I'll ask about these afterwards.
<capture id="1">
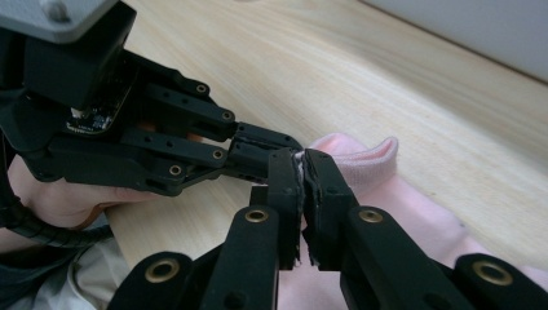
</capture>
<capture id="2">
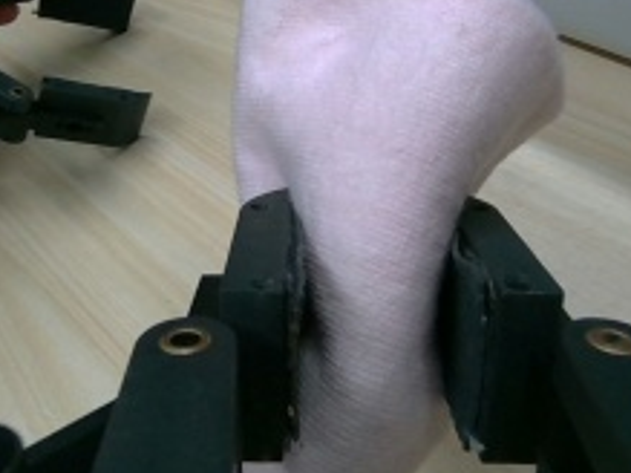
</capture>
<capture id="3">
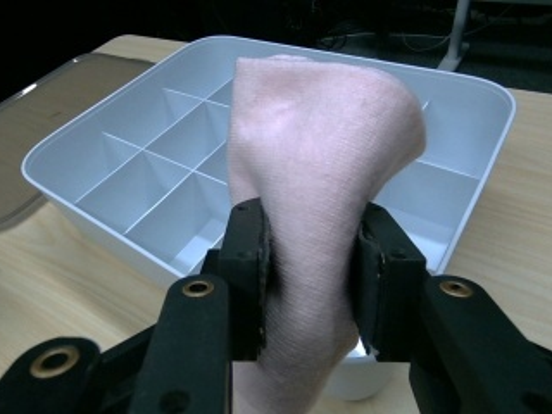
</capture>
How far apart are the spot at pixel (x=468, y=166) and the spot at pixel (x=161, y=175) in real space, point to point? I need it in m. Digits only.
0.254

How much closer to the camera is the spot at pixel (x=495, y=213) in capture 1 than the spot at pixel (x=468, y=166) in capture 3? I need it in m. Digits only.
0.168

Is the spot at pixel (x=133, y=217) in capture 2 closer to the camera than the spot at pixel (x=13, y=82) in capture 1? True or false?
false

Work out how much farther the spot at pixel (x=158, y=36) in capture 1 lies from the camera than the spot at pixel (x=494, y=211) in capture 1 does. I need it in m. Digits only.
0.157

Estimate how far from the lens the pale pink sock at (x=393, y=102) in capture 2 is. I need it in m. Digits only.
0.084

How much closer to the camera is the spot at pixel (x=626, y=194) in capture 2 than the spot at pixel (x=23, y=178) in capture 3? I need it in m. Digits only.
0.224

